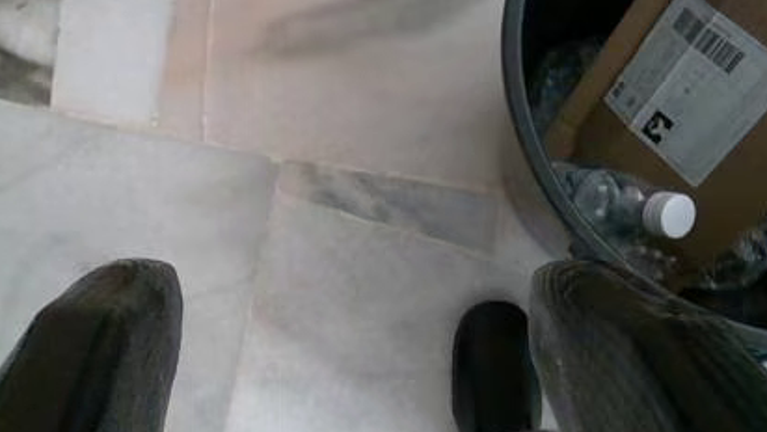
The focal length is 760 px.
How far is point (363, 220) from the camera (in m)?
0.676
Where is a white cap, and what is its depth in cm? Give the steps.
Location: (671, 213)
Endpoints: (666, 238), (672, 194)
Size in the image = √((672 - 666)² + (238 - 194)²) = 44 px
True size ≈ 2.9 cm
Depth = focal length · true size / size in the image = 760 · 2.9 / 44 = 50.1 cm
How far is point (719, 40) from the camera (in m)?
0.455
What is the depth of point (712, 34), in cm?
45.6
